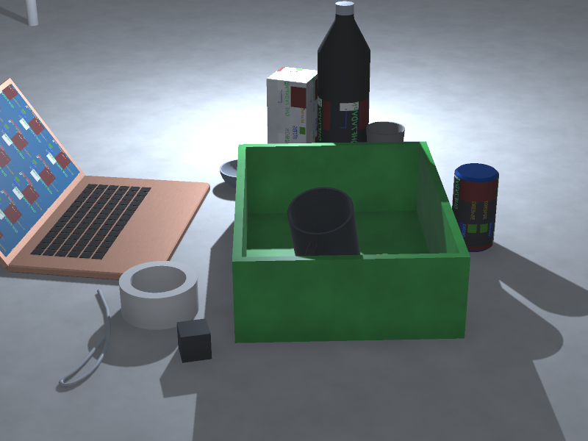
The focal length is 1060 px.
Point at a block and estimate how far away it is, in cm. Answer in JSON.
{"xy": [194, 340], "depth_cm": 132.9}
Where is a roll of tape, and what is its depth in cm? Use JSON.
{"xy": [159, 304], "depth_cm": 139.5}
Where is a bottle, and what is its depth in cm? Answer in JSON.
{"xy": [343, 80], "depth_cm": 174.0}
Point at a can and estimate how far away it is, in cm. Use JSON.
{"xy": [475, 204], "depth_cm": 156.8}
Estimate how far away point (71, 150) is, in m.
1.993
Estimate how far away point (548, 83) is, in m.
2.332
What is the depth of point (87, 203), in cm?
174.3
